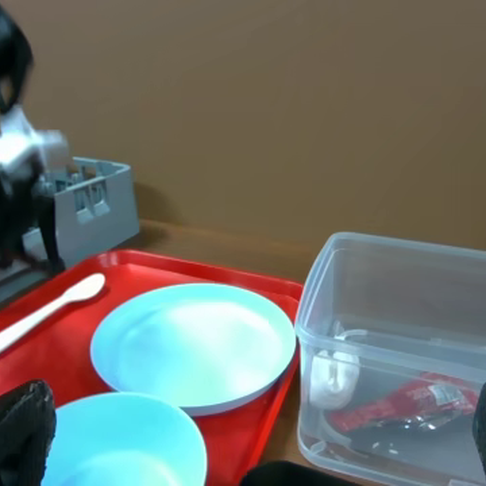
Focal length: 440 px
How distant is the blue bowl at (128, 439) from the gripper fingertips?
24 cm
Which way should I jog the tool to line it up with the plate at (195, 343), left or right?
Left
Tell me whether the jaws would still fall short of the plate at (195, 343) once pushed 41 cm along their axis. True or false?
False
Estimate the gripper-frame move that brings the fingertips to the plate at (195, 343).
Left by 7 cm, down by 19 cm, forward by 27 cm
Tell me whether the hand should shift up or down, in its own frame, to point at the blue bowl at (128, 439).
Down
